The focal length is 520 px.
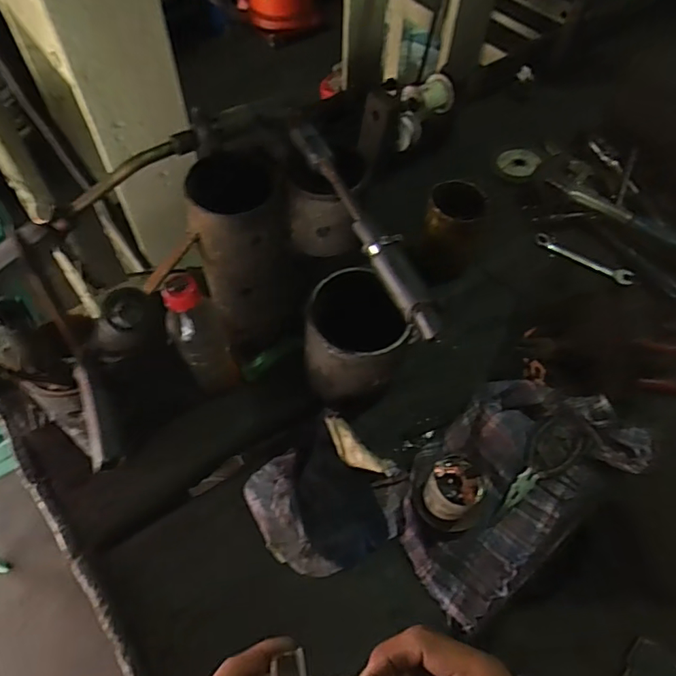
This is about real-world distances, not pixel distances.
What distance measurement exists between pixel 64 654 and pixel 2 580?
9.83 inches

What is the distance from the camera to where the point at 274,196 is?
48.4 cm

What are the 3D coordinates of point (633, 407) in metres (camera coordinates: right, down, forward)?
(0.360, 0.084, 0.629)

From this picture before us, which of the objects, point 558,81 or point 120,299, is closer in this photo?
point 120,299

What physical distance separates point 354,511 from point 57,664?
1.082 meters

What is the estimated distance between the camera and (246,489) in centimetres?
55.4

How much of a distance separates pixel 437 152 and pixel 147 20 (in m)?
0.450

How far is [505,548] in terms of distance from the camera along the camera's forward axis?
537 mm

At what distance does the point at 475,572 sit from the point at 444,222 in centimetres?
40.1

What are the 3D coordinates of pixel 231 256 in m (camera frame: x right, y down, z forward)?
(-0.105, -0.081, 0.508)

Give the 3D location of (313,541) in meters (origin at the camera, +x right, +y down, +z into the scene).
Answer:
(-0.025, 0.212, 0.539)

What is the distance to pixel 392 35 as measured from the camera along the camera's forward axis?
4.918 feet

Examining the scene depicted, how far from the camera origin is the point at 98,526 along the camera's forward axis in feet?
1.732

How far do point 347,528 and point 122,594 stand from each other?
0.229m

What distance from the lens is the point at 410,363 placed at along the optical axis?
661 mm

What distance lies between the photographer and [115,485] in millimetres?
547

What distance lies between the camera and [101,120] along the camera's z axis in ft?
2.142

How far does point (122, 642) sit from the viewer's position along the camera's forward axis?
1.559ft

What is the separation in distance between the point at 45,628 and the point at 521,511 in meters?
1.217

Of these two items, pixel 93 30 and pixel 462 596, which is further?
pixel 93 30

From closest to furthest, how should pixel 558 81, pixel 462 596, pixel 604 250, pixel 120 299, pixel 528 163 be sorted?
pixel 120 299 → pixel 462 596 → pixel 604 250 → pixel 528 163 → pixel 558 81

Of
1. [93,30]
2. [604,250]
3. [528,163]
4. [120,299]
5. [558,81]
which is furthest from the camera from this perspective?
[558,81]

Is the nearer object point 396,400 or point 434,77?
point 396,400
